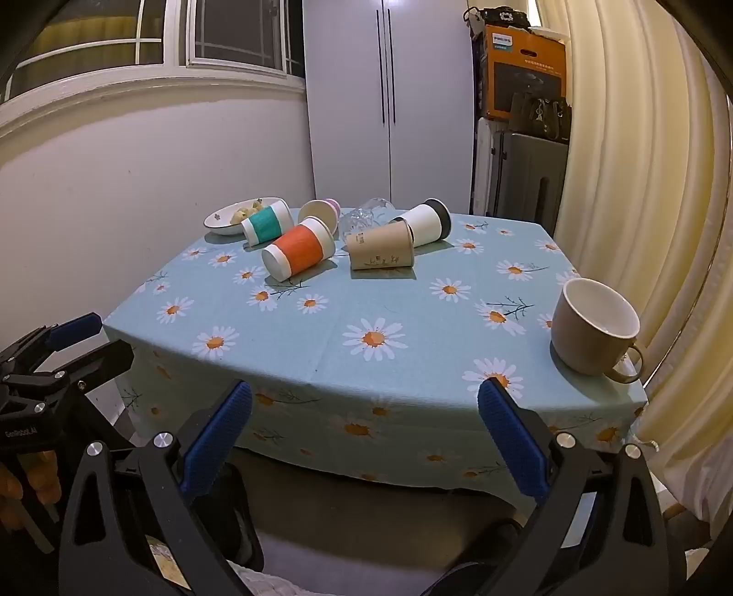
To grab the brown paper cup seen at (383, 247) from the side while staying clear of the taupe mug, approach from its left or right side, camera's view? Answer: left
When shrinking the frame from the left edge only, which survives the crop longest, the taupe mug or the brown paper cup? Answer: the taupe mug
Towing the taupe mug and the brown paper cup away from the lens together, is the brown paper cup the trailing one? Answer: no
